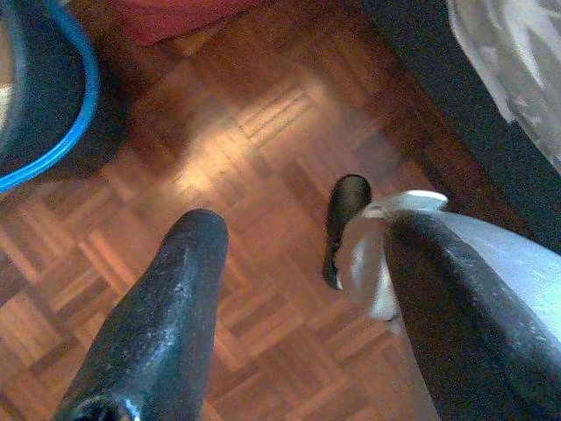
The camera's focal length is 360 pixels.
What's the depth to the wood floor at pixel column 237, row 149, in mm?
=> 623
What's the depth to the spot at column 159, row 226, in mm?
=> 644
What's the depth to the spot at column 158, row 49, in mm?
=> 609
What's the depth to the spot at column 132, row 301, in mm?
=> 61
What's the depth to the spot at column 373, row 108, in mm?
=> 601
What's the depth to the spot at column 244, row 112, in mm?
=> 615
